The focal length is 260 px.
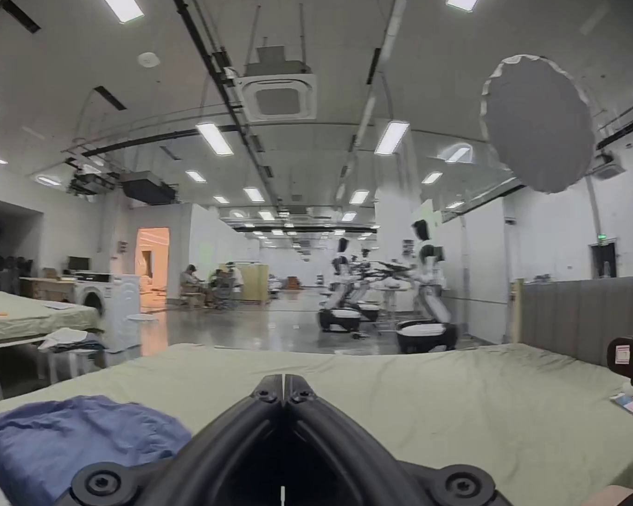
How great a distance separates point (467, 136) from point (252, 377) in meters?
9.139

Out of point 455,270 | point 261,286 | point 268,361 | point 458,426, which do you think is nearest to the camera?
point 458,426

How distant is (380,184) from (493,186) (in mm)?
5663

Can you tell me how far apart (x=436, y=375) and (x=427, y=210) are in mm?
3654

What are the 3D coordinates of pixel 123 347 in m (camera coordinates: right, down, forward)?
(-1.991, 0.985, 2.124)

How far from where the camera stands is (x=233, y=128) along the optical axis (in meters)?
4.484

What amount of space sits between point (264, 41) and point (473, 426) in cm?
593.5

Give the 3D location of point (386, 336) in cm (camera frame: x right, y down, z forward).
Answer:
(111.5, 129.9, 393.8)

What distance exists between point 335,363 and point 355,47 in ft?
18.338

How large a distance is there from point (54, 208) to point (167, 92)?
13.938ft

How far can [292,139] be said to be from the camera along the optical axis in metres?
7.821

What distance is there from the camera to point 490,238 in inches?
115.12

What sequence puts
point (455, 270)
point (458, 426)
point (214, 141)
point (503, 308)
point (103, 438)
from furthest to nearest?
point (214, 141), point (455, 270), point (503, 308), point (458, 426), point (103, 438)

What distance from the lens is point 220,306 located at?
675.2 cm

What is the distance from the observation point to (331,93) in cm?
574.2

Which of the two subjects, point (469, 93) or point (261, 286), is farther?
point (261, 286)

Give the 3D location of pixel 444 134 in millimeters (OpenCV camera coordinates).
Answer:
(4105, -3718, 7210)

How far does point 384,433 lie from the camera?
1.696 ft

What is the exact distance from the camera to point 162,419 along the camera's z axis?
0.446 m

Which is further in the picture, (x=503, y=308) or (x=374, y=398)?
(x=503, y=308)

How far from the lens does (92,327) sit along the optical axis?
1.415 meters

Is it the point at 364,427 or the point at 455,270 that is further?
the point at 455,270

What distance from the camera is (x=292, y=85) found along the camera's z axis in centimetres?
300.2
